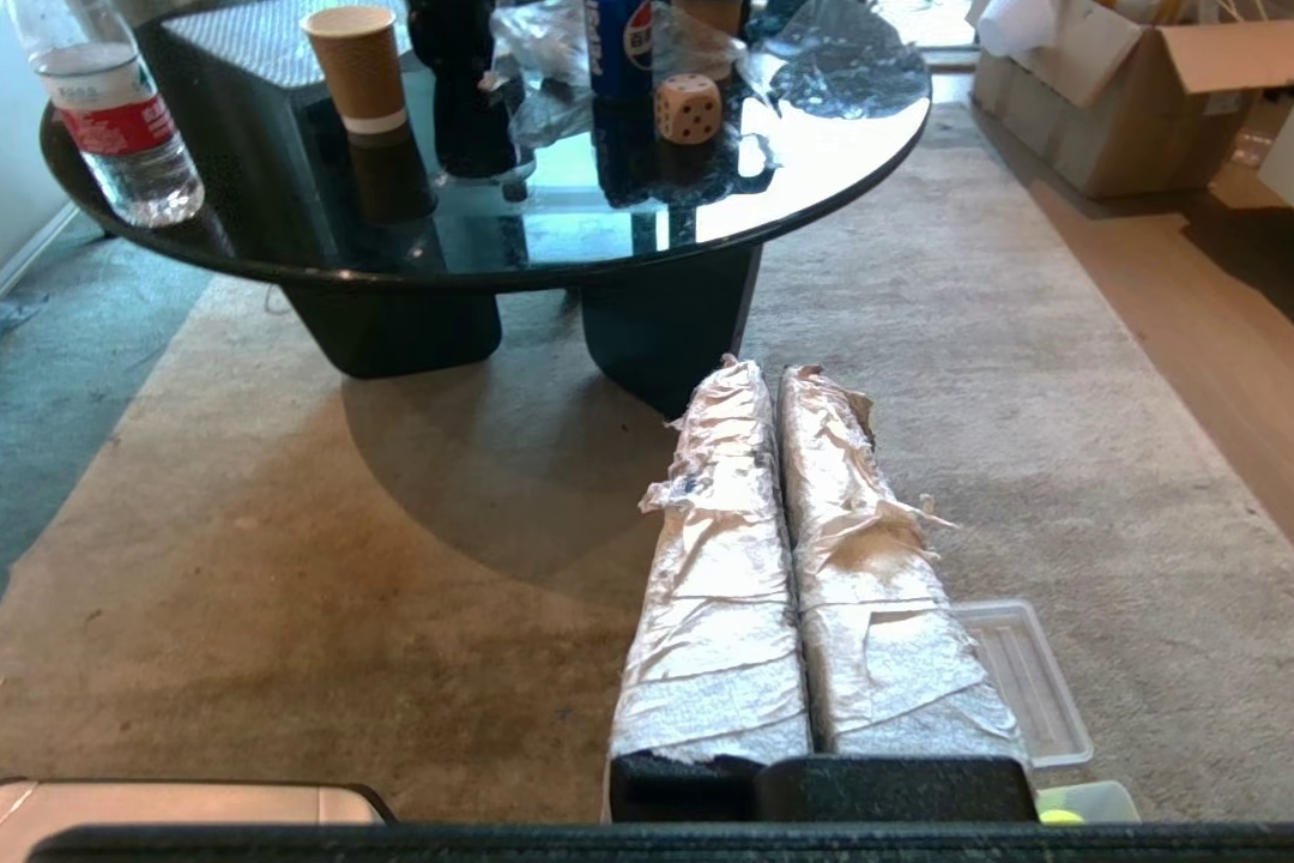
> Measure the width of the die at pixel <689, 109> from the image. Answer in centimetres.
6.3 centimetres.
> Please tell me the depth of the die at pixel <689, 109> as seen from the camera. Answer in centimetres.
70.8 centimetres.
